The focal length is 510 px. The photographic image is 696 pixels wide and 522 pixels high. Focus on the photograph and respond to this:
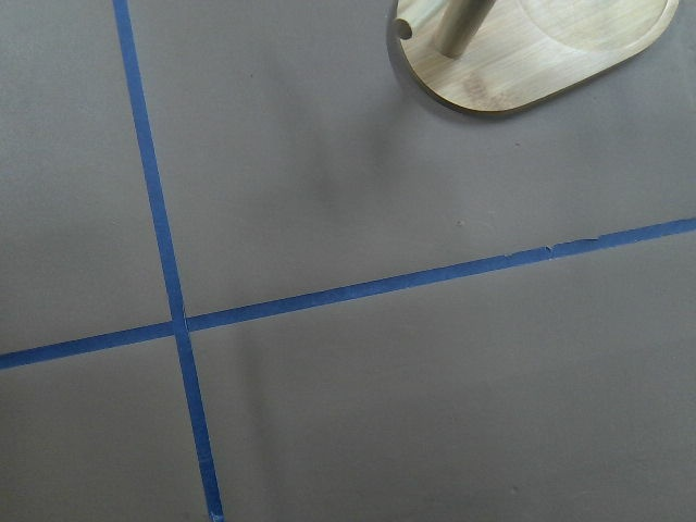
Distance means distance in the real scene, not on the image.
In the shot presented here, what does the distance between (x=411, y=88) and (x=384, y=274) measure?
0.444 feet

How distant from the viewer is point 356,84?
1.189ft

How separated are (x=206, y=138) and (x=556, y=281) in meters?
0.269

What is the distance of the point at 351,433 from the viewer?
0.353 m

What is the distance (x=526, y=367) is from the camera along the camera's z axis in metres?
0.361

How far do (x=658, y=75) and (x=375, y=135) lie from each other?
217 millimetres

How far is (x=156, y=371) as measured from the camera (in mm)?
347

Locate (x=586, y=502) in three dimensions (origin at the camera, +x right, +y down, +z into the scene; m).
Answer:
(0.170, 0.171, 0.359)

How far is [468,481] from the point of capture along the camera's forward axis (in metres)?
0.356

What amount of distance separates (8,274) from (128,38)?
184 millimetres

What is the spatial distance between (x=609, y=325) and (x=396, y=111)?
21.8cm

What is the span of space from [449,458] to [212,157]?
0.269 m

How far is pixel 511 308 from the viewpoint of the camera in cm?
36.2

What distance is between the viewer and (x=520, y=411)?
1.180 feet

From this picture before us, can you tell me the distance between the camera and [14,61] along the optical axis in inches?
13.83

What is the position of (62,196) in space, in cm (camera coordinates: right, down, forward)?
(-19.8, -4.7, 34.9)

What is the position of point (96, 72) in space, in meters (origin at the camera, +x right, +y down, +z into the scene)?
(-0.177, -0.134, 0.354)

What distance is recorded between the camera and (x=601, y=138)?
37.0cm
